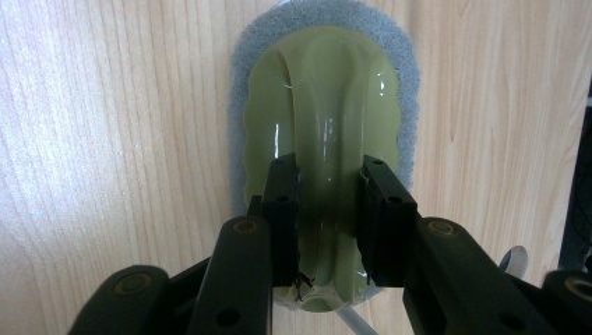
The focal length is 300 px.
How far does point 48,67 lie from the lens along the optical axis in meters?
0.129

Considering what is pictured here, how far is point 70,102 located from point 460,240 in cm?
15.9

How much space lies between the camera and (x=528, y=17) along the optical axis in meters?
0.244

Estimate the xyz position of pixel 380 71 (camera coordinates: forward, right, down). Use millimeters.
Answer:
(107, 30, -34)

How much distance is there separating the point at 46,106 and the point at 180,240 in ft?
0.289

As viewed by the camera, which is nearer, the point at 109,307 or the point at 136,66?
the point at 109,307

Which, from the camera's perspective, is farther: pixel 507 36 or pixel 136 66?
pixel 507 36

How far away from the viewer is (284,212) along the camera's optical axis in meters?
0.077

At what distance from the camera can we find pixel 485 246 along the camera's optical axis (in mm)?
282

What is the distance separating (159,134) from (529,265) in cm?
38.2

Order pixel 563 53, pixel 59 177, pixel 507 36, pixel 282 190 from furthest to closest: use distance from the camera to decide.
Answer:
pixel 563 53
pixel 507 36
pixel 59 177
pixel 282 190

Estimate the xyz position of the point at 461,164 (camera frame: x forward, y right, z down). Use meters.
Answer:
(0.246, 0.136, -0.004)

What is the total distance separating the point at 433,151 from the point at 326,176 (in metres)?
0.166

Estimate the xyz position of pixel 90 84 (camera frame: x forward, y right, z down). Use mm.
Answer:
(136, -93, -38)

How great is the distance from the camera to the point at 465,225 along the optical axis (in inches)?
10.38

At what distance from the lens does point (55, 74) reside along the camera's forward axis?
0.428 feet

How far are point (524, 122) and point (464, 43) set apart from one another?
10.5cm

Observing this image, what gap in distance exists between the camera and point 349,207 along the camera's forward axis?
0.317 feet

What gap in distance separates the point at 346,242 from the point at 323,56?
0.060m

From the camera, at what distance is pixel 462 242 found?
0.221 feet

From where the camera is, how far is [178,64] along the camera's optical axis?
14.9 centimetres

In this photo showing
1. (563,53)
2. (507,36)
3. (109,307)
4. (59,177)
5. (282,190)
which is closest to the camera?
(109,307)

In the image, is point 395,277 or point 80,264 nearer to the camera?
point 395,277
